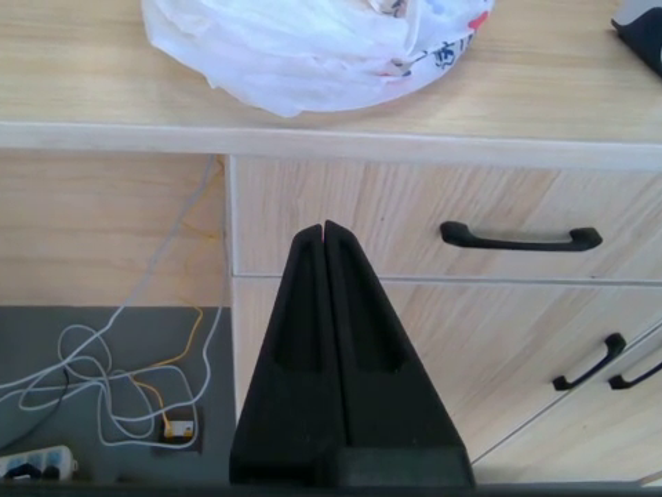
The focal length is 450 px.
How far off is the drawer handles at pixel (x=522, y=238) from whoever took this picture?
approximately 37.0 cm
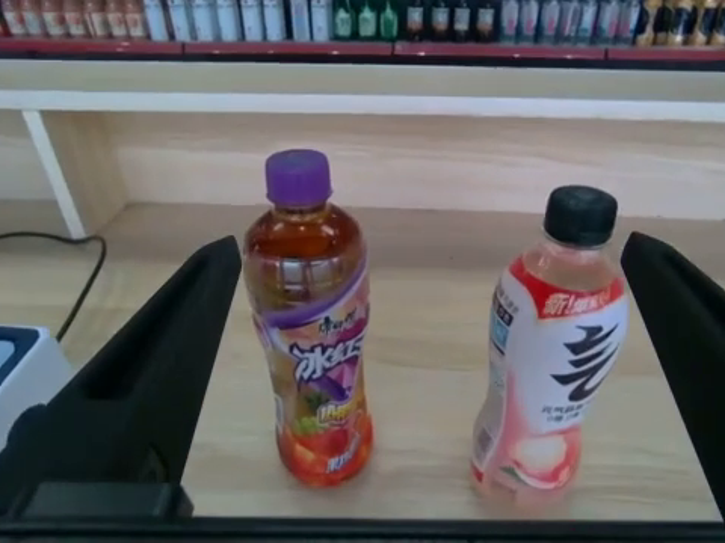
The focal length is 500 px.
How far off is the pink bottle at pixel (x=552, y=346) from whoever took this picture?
approximately 22.7 cm
